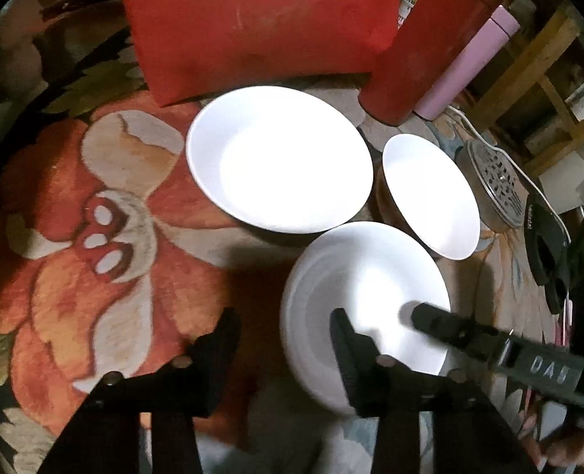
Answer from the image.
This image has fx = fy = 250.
Input: From the camera, how far is the spot at pixel (235, 394)?
Output: Depth: 129 millimetres.
Input: From the camera, how far is the spot at pixel (431, 359)?
Output: Depth: 123 millimetres.
Input: From the camera, how far is the spot at pixel (411, 252)?
Output: Depth: 143 millimetres.
Input: From the camera, how far is the spot at pixel (367, 440)?
Output: Depth: 134 millimetres.
Input: From the camera, how far is the spot at pixel (192, 338)?
Output: Depth: 135 millimetres.
Input: From the camera, how far is the spot at pixel (246, 305)?
Output: Depth: 151 millimetres.
Input: How far off is the spot at pixel (124, 73) from whoever took this picture?
Output: Looks like 197 millimetres.
Input: Q: distance between the spot at pixel (246, 305) and the spot at pixel (431, 359)?
Output: It comes to 123 millimetres.
